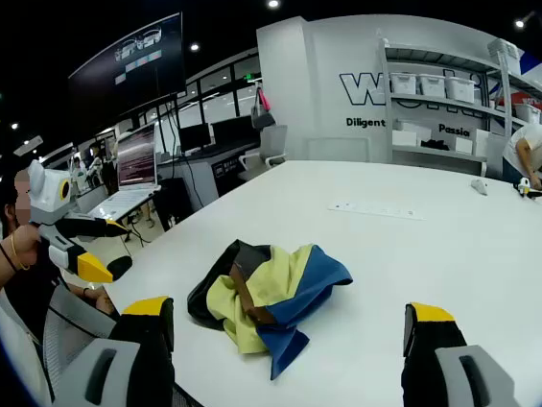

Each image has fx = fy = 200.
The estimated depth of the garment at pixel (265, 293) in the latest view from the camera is 30.0 centimeters.
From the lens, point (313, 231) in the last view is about 49.4 centimeters away.
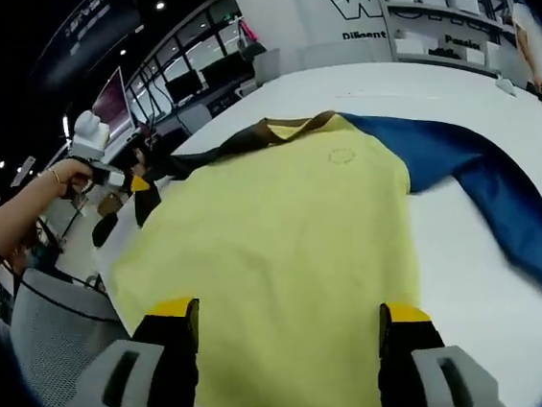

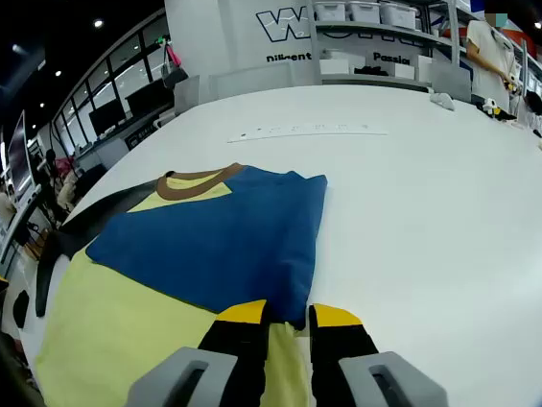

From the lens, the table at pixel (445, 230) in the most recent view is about 13.2 centimeters away.
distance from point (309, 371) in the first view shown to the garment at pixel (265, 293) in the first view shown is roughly 14.4 centimeters
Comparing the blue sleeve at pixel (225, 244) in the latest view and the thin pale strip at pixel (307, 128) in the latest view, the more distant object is the thin pale strip.
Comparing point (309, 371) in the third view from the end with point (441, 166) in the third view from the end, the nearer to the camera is point (309, 371) in the third view from the end.
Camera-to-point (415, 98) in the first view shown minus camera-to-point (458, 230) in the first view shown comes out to 105.3 centimeters.
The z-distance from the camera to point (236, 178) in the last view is 24.2 centimeters.
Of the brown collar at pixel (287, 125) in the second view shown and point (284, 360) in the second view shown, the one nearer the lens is point (284, 360) in the second view shown.
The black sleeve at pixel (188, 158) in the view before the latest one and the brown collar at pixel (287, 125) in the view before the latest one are 20.7 centimeters apart.
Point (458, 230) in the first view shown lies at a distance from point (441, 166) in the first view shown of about 218.9 centimeters.
